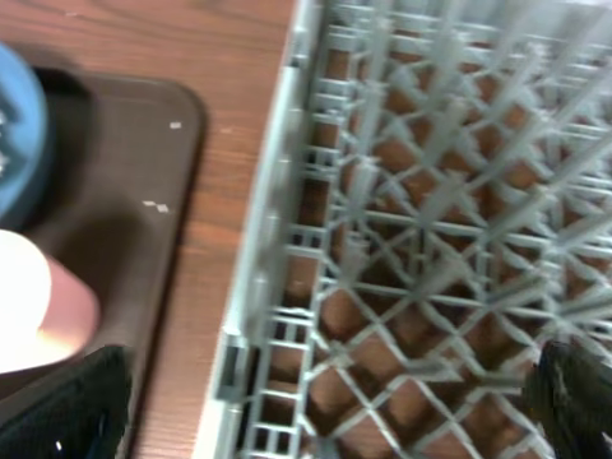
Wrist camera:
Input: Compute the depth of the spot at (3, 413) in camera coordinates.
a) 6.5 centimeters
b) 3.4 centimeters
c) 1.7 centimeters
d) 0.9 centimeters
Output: a
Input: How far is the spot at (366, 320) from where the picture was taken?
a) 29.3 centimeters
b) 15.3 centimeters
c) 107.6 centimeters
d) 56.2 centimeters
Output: a
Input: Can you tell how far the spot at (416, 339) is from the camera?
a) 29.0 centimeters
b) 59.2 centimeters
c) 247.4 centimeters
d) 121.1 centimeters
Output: a
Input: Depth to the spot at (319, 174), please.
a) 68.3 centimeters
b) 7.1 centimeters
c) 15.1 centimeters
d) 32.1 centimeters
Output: d
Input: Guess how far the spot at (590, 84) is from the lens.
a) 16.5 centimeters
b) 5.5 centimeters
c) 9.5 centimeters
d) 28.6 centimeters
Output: d
